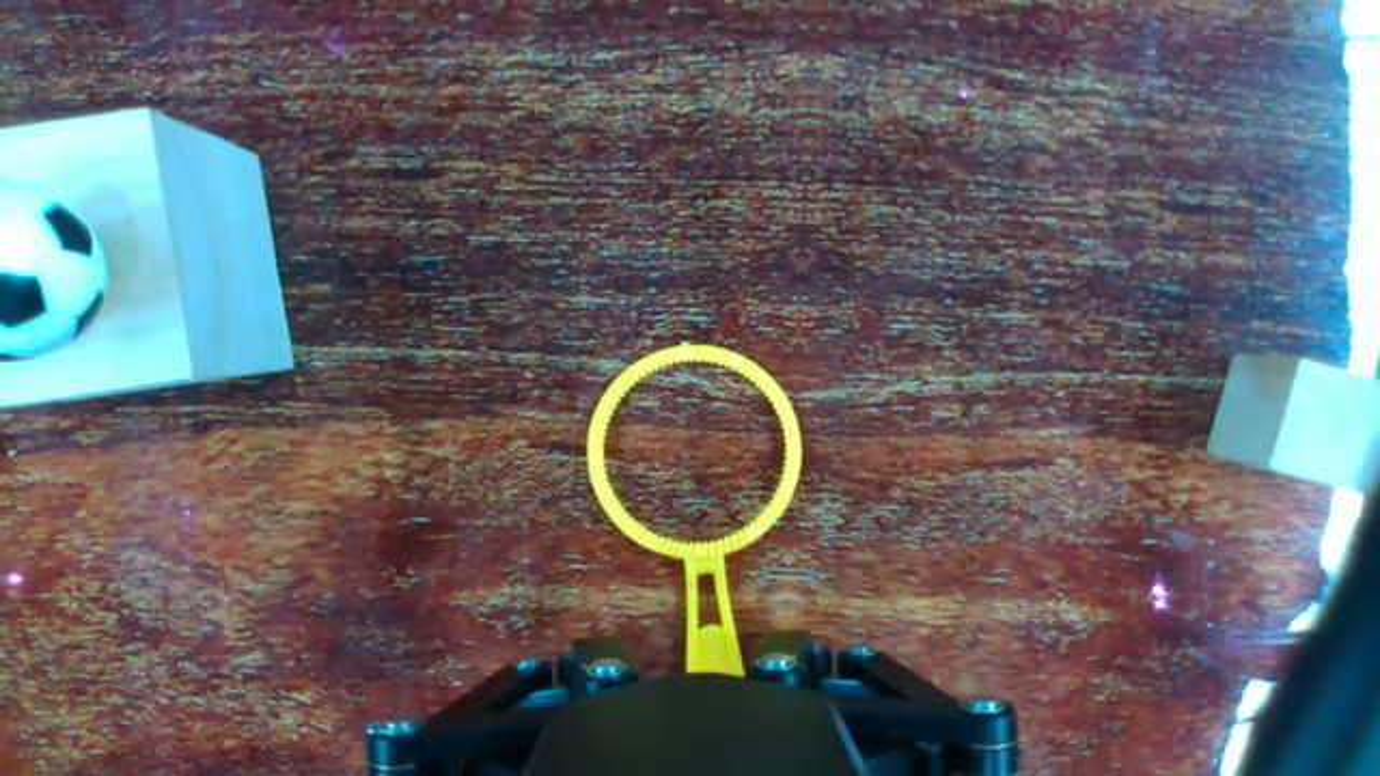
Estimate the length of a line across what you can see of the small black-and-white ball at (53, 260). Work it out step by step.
Physical span ≈ 2.9 cm
Edges: (53, 199), (53, 350)
Apparent span = 350 - 199 = 151 px
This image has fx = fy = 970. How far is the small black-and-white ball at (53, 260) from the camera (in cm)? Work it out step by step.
Depth = focal length × physical span / apparent span = 970 × 2.9 / 151 = 18.6 cm
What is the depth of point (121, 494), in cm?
26.9
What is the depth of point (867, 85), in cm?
26.8
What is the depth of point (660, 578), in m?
0.28
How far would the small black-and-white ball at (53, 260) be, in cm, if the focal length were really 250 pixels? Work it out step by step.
Depth = focal length × physical span / apparent span = 250 × 2.9 / 151 = 4.8 cm
